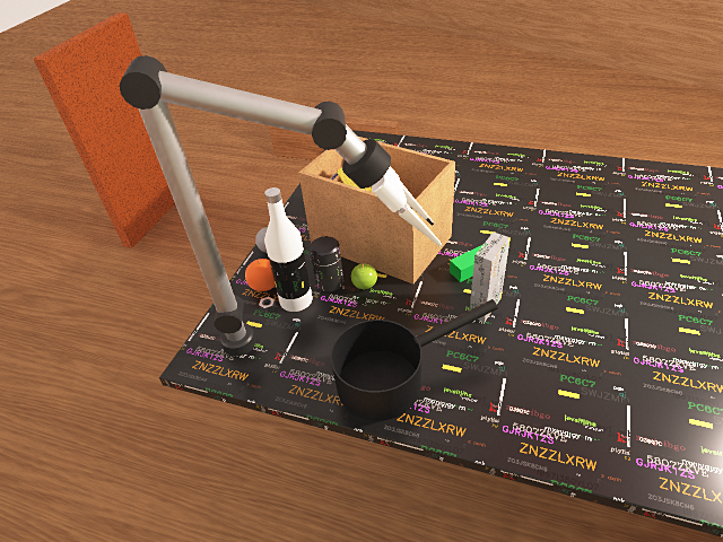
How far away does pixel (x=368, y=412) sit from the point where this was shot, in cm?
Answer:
Approx. 99.2 centimetres
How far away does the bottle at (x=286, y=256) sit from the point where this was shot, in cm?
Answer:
Approx. 111.6 centimetres
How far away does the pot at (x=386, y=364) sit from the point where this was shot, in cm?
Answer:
Approx. 109.7 centimetres
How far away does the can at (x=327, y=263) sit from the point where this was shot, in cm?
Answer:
Approx. 119.9 centimetres
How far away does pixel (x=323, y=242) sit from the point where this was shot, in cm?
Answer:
Approx. 121.0 centimetres
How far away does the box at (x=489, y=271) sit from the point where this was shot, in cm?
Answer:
Approx. 106.4 centimetres
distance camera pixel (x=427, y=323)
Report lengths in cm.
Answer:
Approx. 117.4 centimetres
